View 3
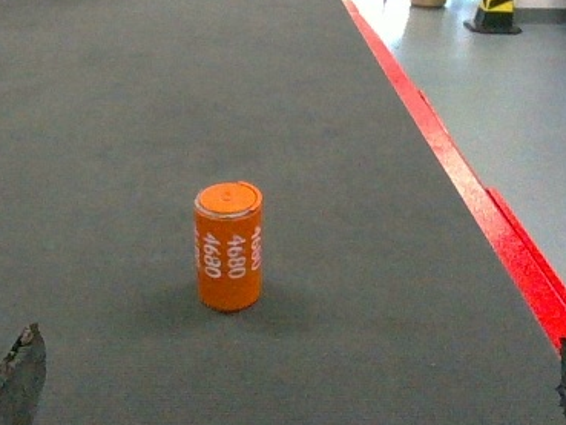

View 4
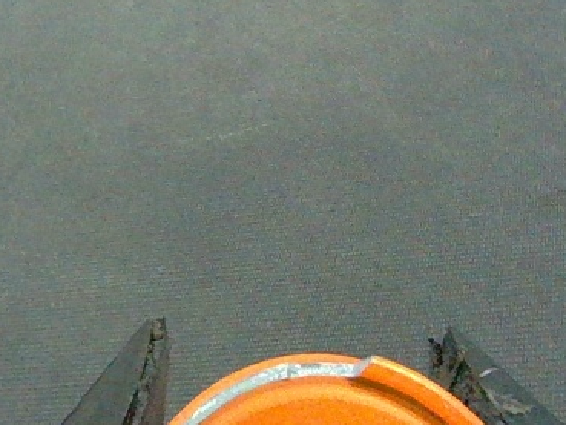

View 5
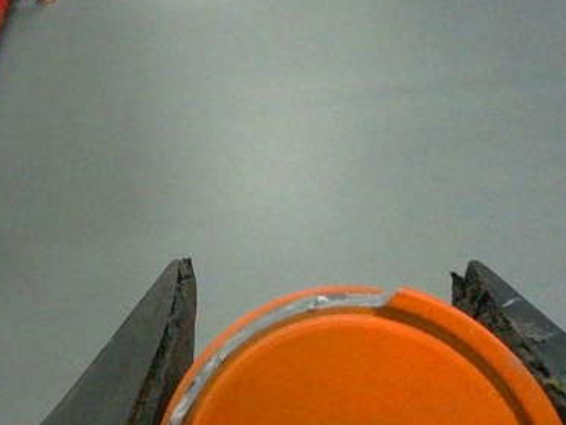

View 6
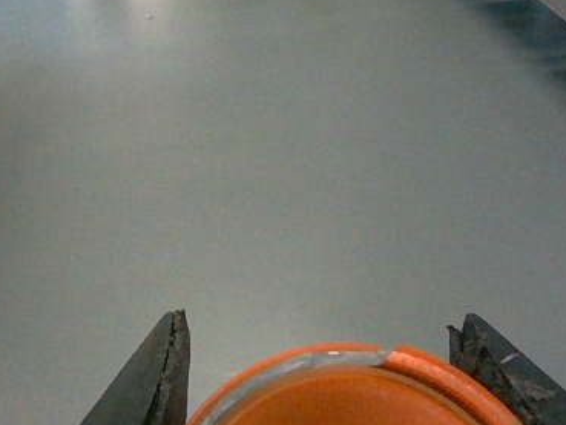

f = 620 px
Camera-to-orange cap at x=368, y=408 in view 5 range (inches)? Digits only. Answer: 2.7
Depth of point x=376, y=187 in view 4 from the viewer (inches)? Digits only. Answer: 12.8
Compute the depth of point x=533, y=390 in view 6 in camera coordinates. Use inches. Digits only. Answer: 2.9
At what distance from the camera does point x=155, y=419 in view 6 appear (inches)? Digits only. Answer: 2.8
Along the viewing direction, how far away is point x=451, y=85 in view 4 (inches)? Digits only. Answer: 14.3
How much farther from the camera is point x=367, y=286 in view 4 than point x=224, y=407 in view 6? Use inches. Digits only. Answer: 8.6
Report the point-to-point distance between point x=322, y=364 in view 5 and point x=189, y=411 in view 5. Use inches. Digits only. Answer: 0.6
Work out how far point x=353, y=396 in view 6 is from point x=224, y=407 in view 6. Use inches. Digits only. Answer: 0.6
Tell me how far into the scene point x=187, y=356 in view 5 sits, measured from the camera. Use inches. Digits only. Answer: 3.5
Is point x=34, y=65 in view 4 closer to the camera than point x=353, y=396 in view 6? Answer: no
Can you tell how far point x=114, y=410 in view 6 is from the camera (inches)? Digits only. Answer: 2.8
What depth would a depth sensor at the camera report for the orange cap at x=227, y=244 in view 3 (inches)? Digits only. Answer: 15.5
